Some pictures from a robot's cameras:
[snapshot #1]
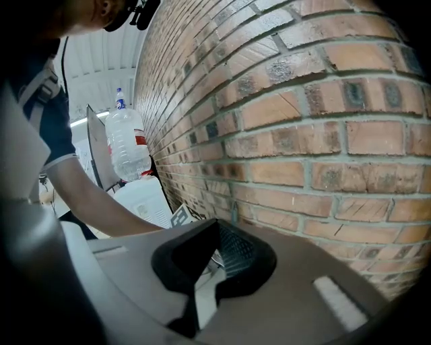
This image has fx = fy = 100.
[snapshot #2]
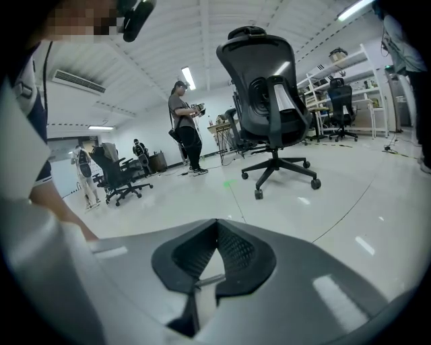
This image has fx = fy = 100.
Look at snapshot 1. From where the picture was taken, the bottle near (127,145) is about 45.8 centimeters away.
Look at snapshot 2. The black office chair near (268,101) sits 47.5 centimeters from the camera.
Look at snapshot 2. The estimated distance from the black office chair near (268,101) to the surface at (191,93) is 426.8 centimeters.
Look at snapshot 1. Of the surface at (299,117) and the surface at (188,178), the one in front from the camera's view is the surface at (299,117).
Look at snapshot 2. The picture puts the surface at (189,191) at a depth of 109.6 centimeters.
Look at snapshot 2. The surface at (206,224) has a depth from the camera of 9.1 centimeters.
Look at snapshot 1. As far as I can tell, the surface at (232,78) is 17.5 centimeters from the camera.
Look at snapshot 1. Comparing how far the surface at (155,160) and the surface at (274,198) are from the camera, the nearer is the surface at (274,198).
